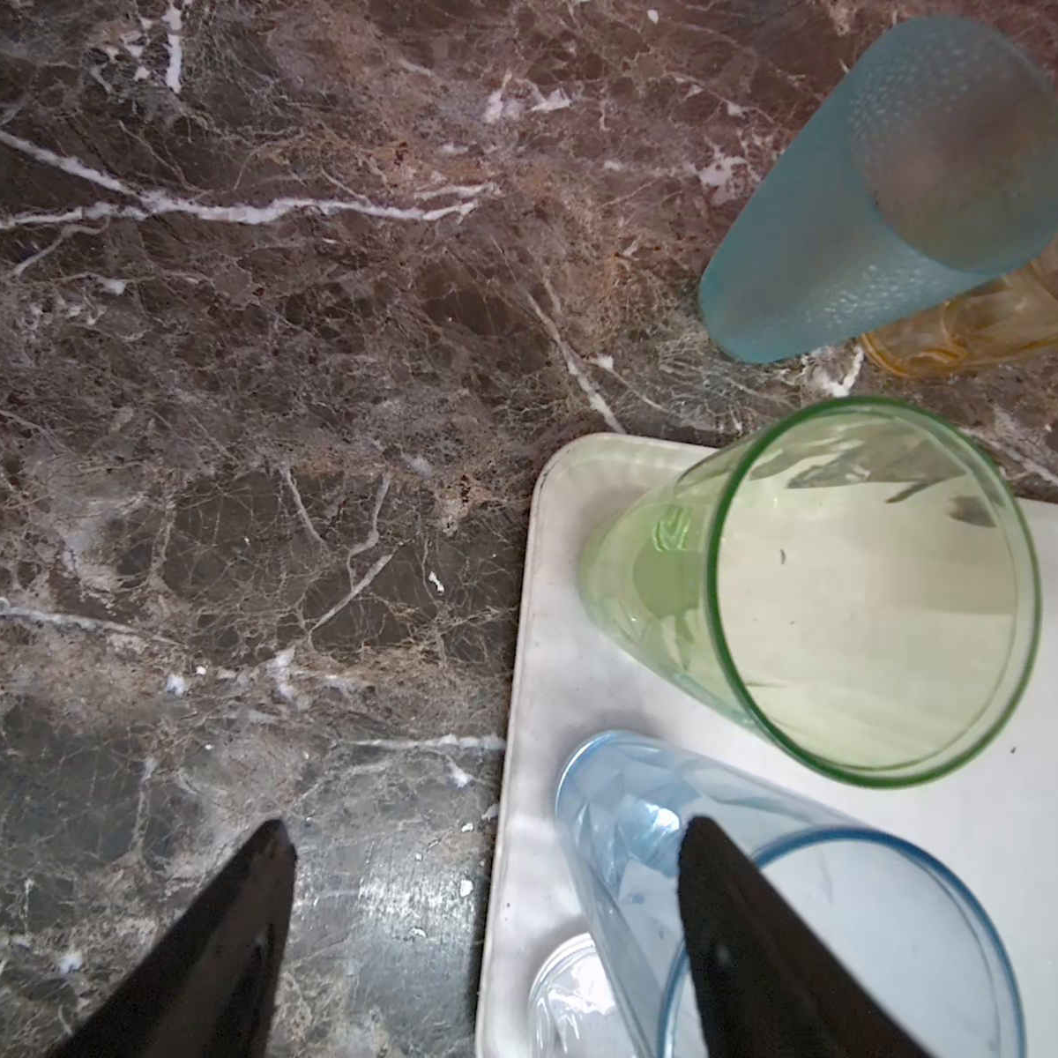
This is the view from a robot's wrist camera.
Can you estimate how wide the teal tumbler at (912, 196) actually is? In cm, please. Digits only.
7.1
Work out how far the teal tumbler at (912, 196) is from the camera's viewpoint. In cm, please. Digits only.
18.0
